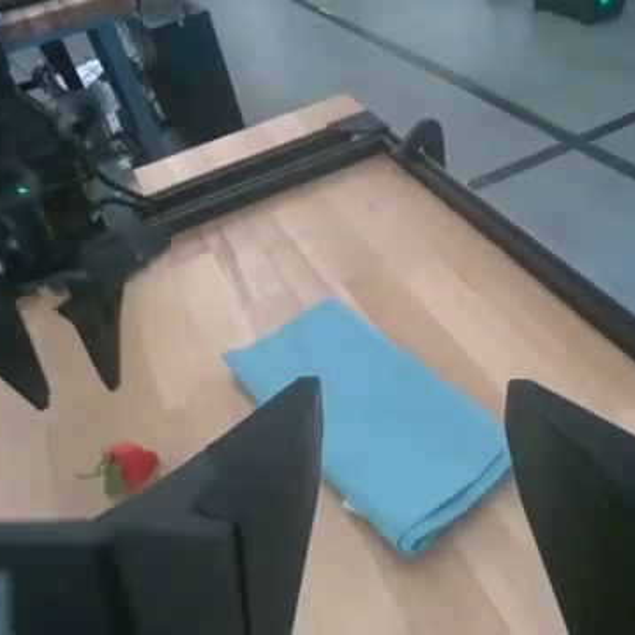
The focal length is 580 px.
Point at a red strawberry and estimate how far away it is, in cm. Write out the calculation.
Position in the image: (127, 464)
Edges: (104, 488), (144, 448)
Span in pixels = sqrt((144 - 104)^2 + (488 - 448)^2) = 57 px
Actual span: about 4.0 cm
Distance = focal length * actual span / span in pixels = 580 * 4.0 / 57 = 40.7 cm
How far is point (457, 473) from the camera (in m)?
0.369
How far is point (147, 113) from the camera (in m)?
2.035
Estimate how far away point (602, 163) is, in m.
2.035
